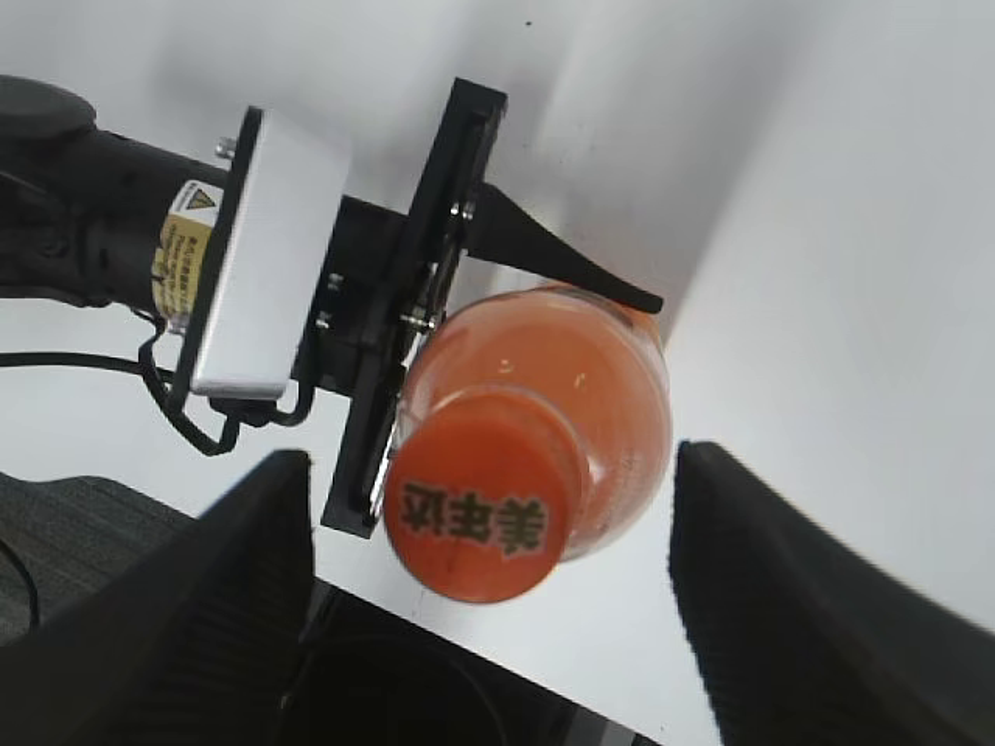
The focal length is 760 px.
Query: What's the actual width across the cap?
Result: 2.8 centimeters
Query: Camera distance of the bottle?
Result: 11.6 centimeters
